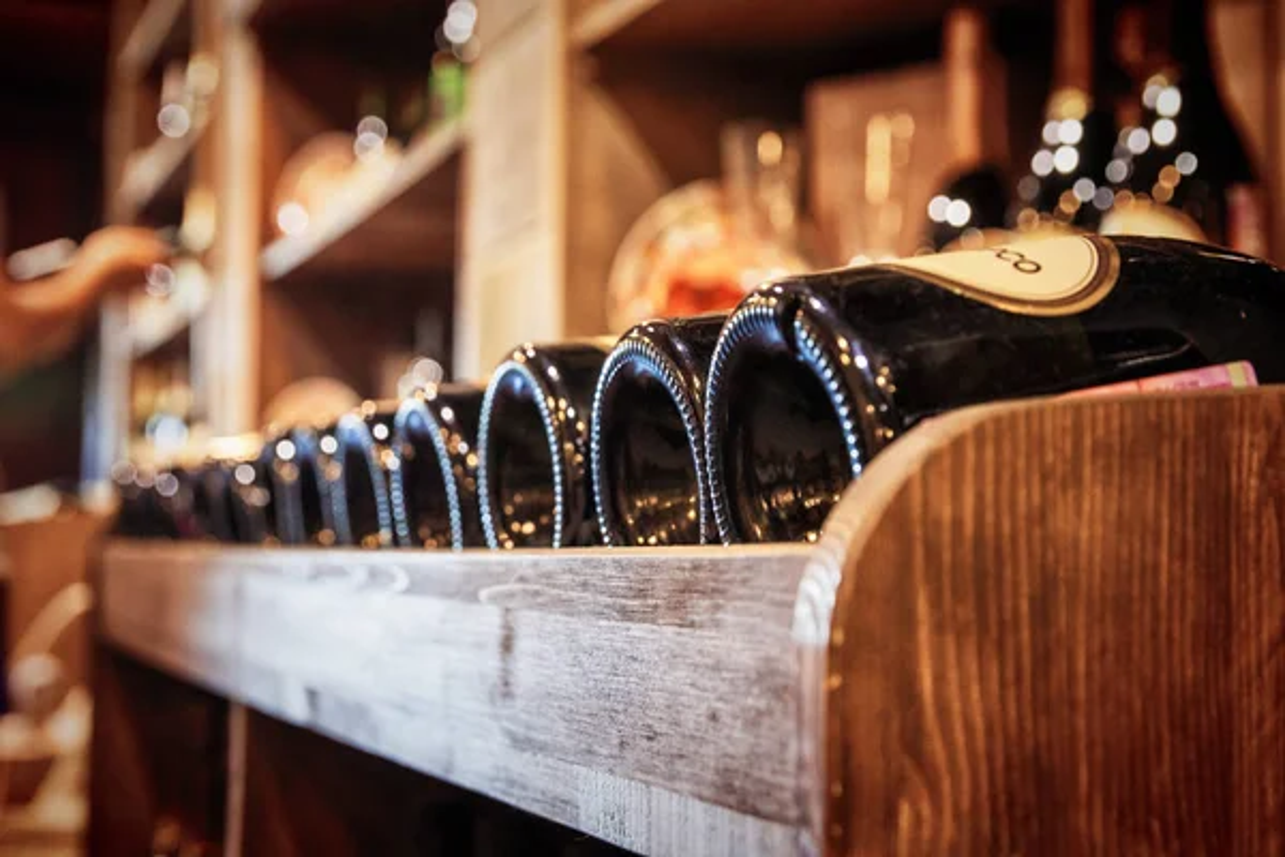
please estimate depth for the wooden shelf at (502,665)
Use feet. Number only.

4.9

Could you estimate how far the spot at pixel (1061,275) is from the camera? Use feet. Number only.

4.5

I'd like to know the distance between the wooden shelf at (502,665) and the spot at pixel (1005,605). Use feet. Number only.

1.3

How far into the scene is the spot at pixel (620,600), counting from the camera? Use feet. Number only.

4.5

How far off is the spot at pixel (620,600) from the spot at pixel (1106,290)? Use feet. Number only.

1.1

